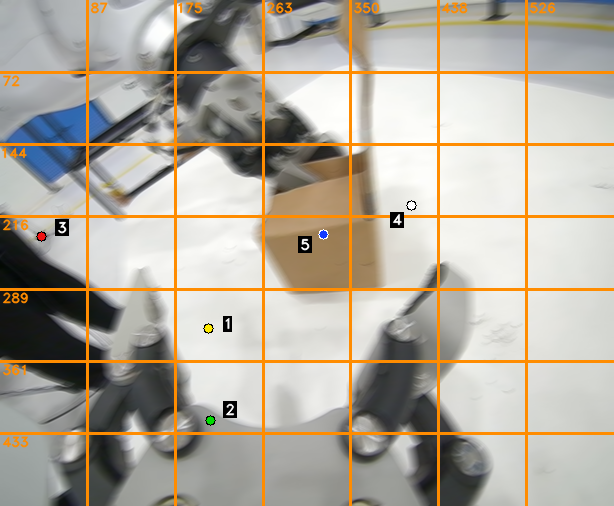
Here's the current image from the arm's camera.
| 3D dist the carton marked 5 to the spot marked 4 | 137 mm |
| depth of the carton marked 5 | 171 mm |
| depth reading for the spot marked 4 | 267 mm |
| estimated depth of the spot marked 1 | 245 mm |
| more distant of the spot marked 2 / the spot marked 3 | the spot marked 3 |
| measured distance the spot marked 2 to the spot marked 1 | 207 mm |
